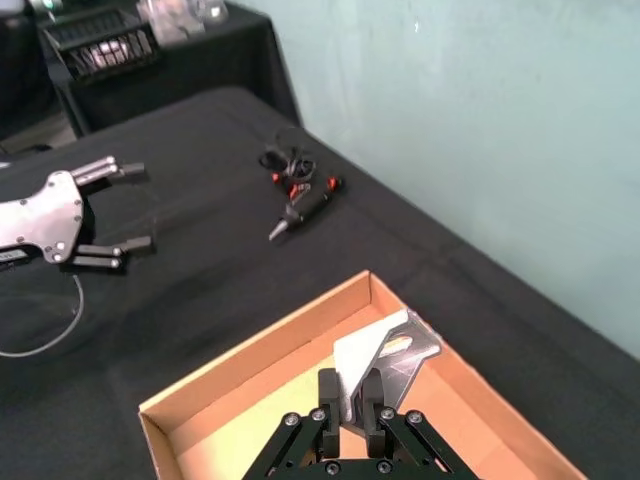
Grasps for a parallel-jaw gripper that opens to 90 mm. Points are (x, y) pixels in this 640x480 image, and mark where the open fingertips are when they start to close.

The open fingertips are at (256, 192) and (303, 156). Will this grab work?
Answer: Yes

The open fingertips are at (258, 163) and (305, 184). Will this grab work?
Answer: No

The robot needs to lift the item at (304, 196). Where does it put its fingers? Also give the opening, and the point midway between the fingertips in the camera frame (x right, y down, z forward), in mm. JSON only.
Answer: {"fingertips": [[274, 197], [319, 162]], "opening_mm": 80, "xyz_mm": [-25, -73, 468]}

